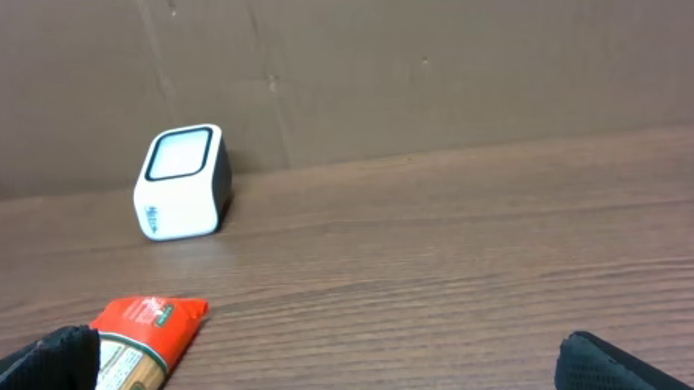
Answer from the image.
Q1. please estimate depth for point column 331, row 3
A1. ~0.558 m

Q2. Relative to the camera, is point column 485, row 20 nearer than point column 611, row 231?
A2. No

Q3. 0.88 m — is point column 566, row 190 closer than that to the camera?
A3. Yes

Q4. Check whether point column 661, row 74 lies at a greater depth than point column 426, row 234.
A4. Yes

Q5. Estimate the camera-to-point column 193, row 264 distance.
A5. ~0.486 m

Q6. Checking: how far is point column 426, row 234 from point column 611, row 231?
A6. ~0.155 m

